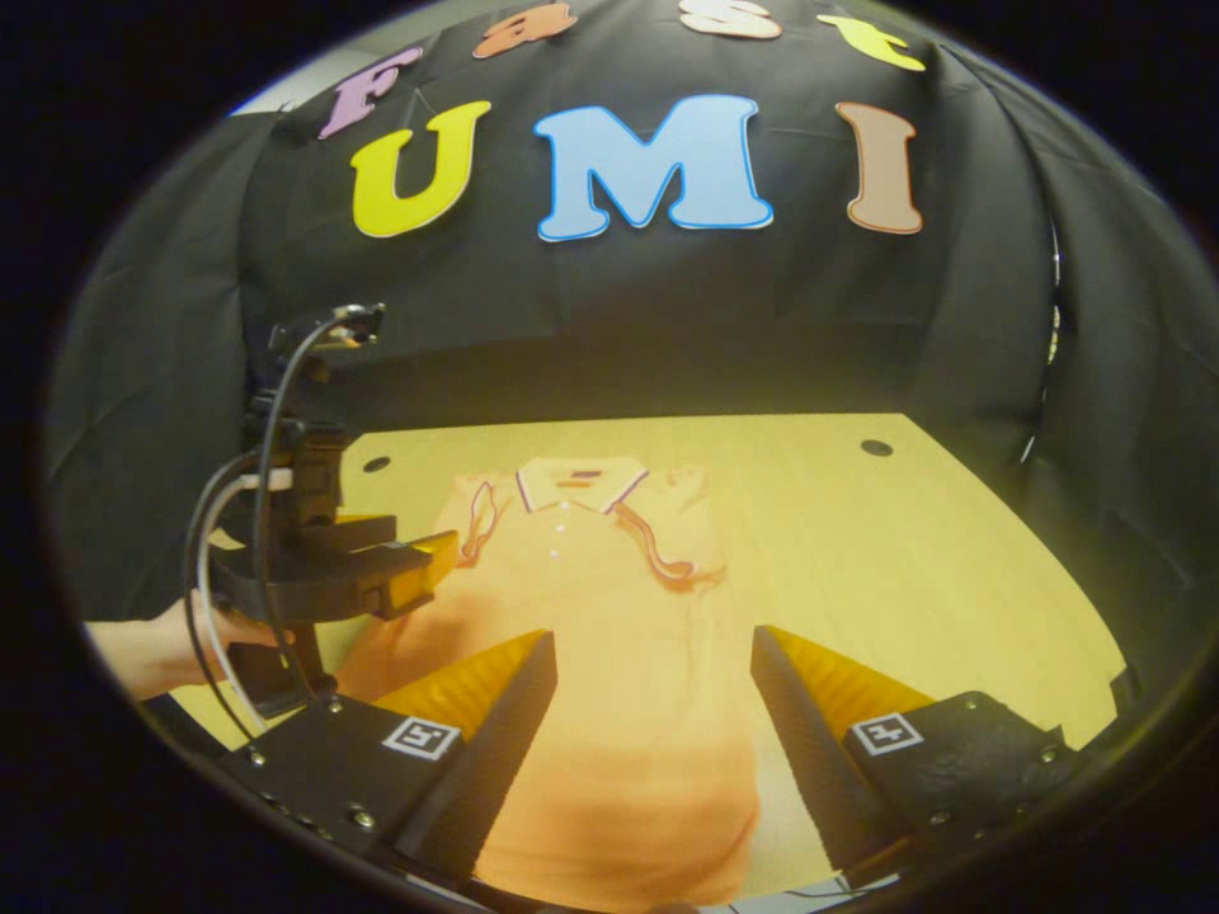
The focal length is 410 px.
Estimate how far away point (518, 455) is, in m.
0.59
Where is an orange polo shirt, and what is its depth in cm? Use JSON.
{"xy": [592, 556], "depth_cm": 39.6}
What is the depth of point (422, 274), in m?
0.53
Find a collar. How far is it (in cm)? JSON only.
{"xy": [592, 484], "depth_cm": 50.6}
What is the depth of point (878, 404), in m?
0.67
